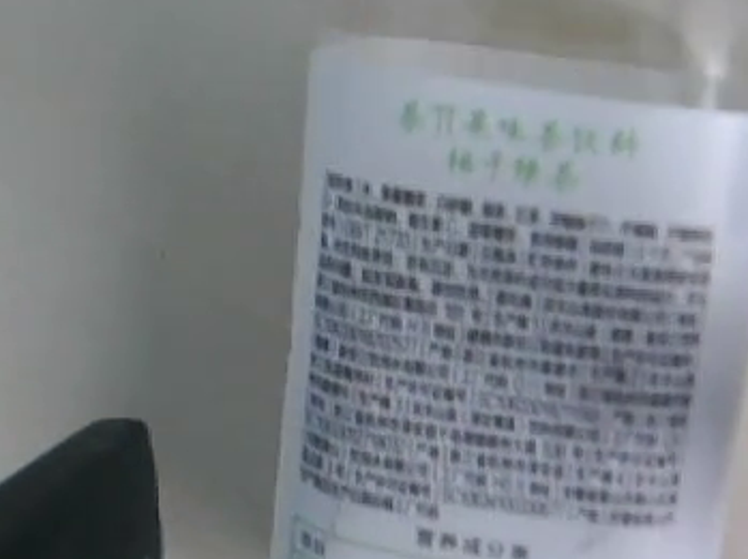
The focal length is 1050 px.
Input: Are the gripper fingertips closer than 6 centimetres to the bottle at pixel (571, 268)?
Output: Yes
